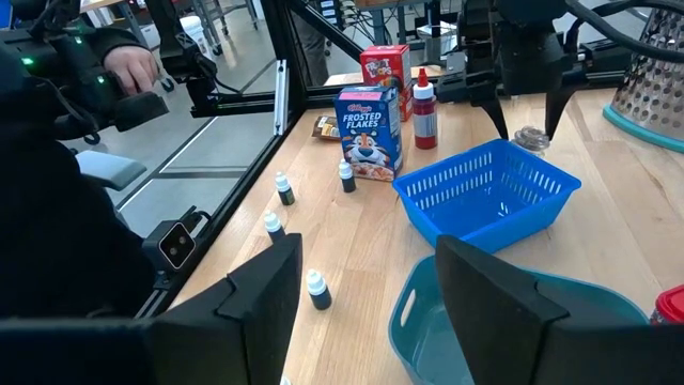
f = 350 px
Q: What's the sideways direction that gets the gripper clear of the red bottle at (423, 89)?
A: left
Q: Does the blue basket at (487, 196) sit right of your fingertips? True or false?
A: true
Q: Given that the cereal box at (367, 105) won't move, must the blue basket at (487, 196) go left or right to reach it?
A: left
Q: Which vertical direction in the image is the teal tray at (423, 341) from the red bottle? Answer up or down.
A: down
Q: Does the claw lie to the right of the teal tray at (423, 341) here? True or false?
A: false
